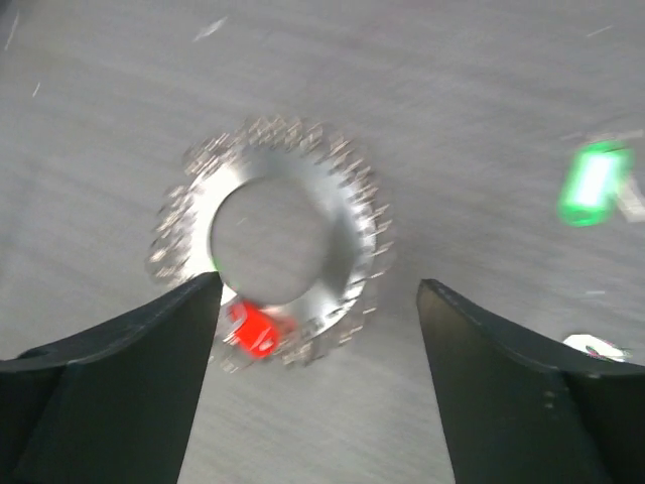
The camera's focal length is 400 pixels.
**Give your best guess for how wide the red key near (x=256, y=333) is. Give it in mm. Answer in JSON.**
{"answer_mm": 25}

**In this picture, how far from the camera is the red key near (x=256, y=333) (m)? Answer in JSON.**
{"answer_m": 0.240}

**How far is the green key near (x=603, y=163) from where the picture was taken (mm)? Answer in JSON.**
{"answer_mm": 217}

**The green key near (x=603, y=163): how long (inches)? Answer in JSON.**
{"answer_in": 2.0}

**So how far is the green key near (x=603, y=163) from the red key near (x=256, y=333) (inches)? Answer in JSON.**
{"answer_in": 8.7}

